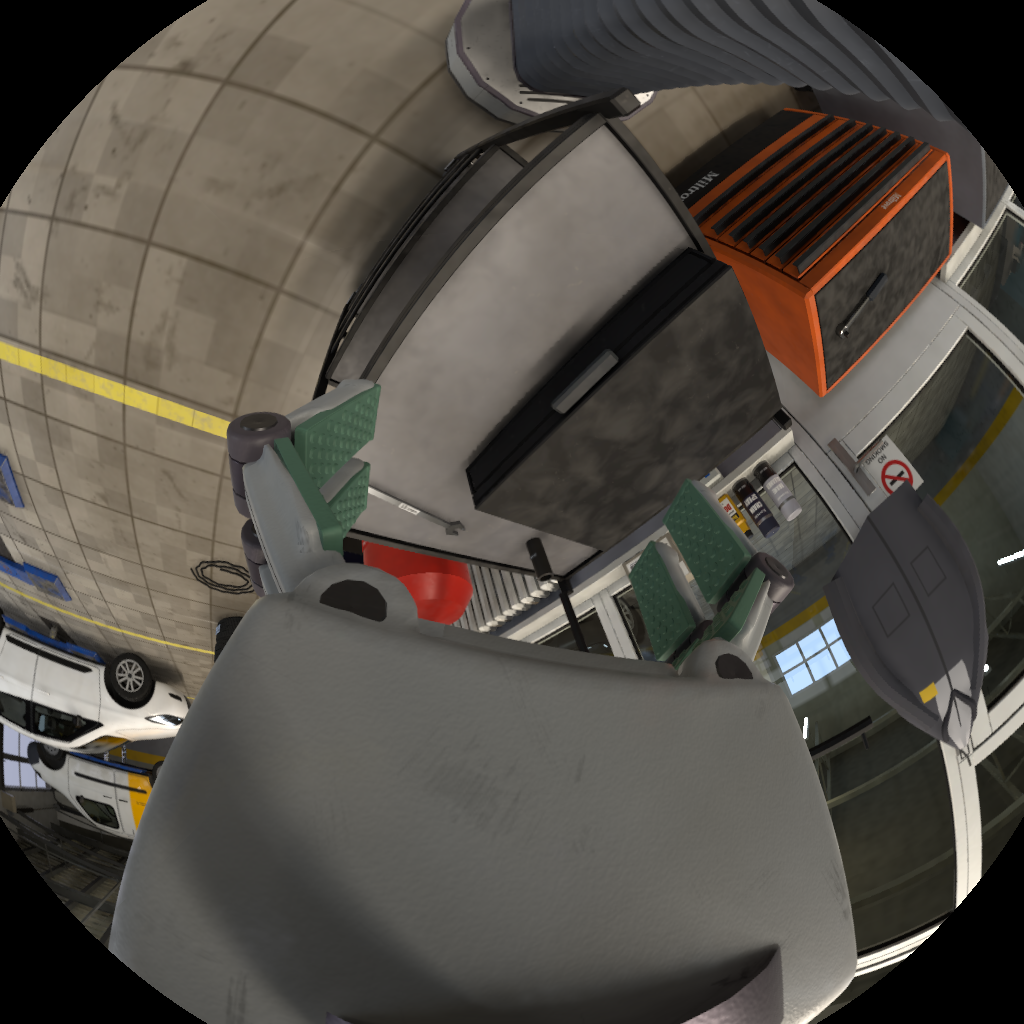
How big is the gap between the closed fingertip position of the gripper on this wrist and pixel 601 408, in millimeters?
248

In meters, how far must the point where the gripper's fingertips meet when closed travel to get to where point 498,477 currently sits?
0.27

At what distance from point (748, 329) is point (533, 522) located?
35.4 centimetres

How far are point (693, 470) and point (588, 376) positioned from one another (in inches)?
10.27

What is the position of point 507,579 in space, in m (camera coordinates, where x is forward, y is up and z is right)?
(1.566, -0.298, -0.020)

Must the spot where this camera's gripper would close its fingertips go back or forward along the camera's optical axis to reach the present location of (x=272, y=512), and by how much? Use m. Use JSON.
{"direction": "back", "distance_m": 0.076}

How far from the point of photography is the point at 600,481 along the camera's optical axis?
1.431ft

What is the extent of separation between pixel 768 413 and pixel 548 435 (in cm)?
34.6

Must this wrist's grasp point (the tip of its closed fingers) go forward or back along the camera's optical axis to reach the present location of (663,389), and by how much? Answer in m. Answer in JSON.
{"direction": "forward", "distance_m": 0.210}

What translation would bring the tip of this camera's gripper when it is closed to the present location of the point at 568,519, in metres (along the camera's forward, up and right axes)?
(0.356, -0.018, 0.073)

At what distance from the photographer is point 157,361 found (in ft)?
2.73

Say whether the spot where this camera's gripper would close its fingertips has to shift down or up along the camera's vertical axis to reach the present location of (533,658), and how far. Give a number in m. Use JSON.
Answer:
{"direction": "down", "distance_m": 0.026}

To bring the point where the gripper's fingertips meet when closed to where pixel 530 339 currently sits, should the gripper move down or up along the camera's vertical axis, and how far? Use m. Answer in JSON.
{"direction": "up", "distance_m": 0.166}

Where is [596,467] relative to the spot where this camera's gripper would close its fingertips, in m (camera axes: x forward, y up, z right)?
(0.283, 0.045, 0.096)

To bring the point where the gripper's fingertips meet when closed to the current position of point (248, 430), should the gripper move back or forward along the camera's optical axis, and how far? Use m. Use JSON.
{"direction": "back", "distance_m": 0.068}

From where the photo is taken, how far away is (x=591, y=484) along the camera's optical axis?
17.16 inches

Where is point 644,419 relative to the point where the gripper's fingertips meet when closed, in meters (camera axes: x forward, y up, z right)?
(0.239, 0.094, 0.142)

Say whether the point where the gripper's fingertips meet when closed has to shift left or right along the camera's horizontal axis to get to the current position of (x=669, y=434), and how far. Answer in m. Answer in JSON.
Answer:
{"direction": "right", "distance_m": 0.186}

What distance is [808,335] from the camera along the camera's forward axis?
598mm

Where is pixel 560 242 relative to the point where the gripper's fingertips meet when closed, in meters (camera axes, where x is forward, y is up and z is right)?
(0.127, 0.233, 0.040)
